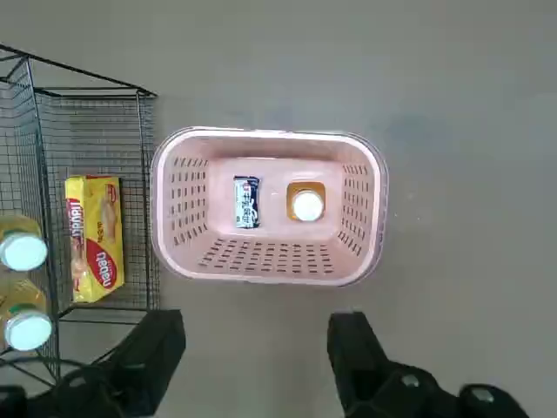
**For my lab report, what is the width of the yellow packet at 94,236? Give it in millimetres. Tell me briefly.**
The yellow packet at 94,236 measures 90 mm across.

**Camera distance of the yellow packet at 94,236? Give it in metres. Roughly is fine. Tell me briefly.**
The yellow packet at 94,236 is at a depth of 0.54 m.

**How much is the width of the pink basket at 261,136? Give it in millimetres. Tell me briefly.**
The estimated width of the pink basket at 261,136 is 198 mm.

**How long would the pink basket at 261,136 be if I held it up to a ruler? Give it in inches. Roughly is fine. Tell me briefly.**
Judging from the image, the pink basket at 261,136 is about 12 in long.

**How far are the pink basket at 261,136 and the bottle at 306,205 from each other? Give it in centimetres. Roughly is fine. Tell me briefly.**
The estimated distance from the bottle at 306,205 to the pink basket at 261,136 is 10 cm.

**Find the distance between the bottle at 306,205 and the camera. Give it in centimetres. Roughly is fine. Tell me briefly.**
In camera coordinates, the bottle at 306,205 has a depth of 43 cm.

